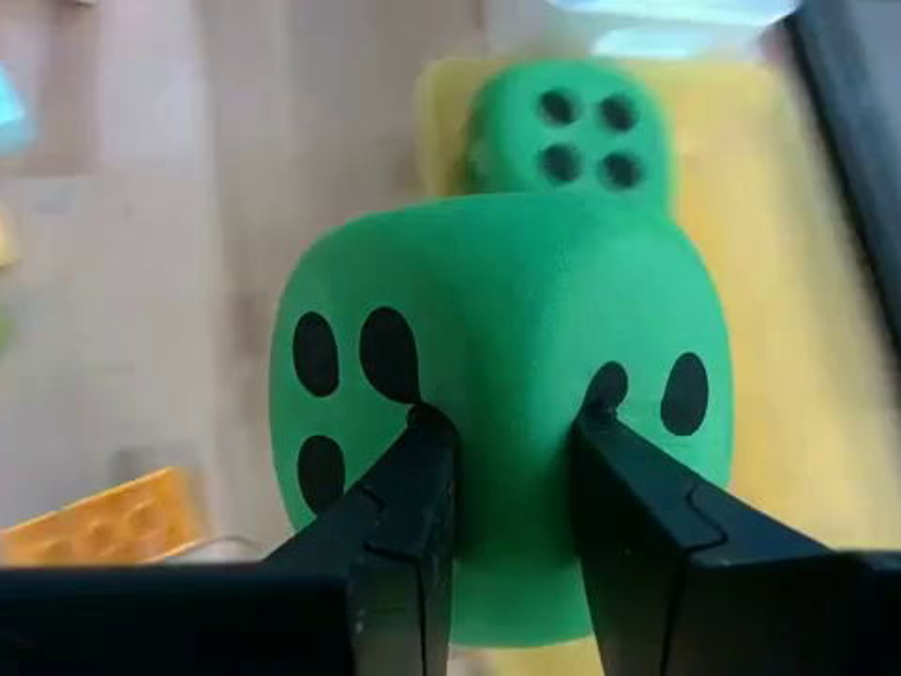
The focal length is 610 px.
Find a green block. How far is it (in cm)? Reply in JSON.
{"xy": [468, 301], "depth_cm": 9.5}
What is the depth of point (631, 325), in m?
0.104
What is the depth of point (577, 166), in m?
0.239
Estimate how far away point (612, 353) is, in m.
0.102
